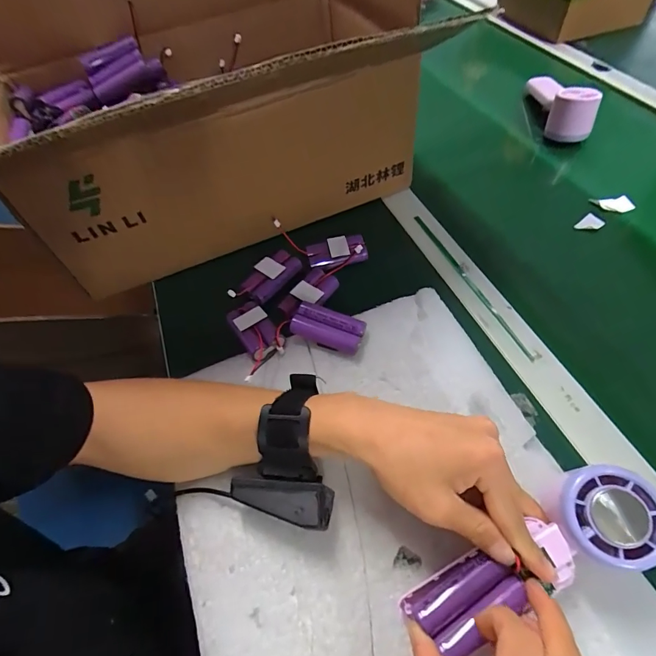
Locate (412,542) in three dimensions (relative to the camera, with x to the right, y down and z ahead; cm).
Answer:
(6.0, 15.3, 28.7)

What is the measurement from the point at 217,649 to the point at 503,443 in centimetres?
24.4

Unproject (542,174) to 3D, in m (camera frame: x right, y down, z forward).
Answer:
(0.326, -0.234, 0.611)

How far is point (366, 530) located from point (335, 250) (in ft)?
0.916

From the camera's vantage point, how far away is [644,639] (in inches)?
9.55

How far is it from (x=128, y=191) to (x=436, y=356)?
31.9cm

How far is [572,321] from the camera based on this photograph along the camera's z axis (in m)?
0.724

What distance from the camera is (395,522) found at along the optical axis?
293mm

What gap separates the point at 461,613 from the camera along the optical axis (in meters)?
0.242

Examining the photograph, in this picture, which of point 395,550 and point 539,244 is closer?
point 395,550

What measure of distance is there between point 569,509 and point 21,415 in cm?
42.6

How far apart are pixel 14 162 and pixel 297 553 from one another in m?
0.368

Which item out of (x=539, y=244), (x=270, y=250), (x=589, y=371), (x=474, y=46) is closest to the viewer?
(x=270, y=250)

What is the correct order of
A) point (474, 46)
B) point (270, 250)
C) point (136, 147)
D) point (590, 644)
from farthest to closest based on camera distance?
1. point (474, 46)
2. point (270, 250)
3. point (136, 147)
4. point (590, 644)

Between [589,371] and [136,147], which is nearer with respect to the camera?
[136,147]

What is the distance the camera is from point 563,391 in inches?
13.79

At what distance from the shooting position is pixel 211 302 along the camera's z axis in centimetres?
44.0

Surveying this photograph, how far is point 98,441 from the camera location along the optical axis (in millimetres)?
292

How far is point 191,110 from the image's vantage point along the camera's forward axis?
0.333m

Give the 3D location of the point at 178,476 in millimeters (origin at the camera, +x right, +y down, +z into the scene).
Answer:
(-115, 114, 310)

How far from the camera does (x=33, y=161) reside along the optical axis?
0.321 meters

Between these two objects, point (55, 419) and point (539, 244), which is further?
point (539, 244)

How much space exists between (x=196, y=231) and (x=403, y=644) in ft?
1.322
